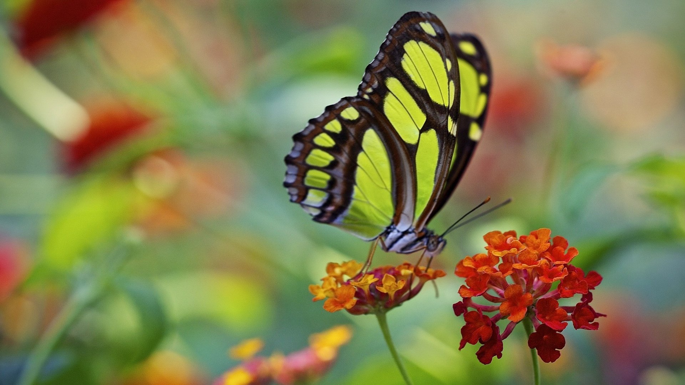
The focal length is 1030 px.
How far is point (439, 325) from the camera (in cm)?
27.8
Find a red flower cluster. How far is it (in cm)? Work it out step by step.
Location: (523, 292)
Endpoints: (453, 306), (600, 280)
Apparent size = √((600 − 453)² + (306 − 280)²) = 149 px
True size ≈ 2.7 cm
Depth = focal length × true size / apparent size = 1030 × 2.7 / 149 = 18.7 cm
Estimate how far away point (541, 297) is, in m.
0.186
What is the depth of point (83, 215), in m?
0.296
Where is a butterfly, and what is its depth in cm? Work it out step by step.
Location: (396, 137)
Endpoints: (341, 227), (462, 34)
Apparent size = √((462 − 341)² + (227 − 34)²) = 228 px
True size ≈ 5.2 cm
Depth = focal length × true size / apparent size = 1030 × 5.2 / 228 = 23.5 cm
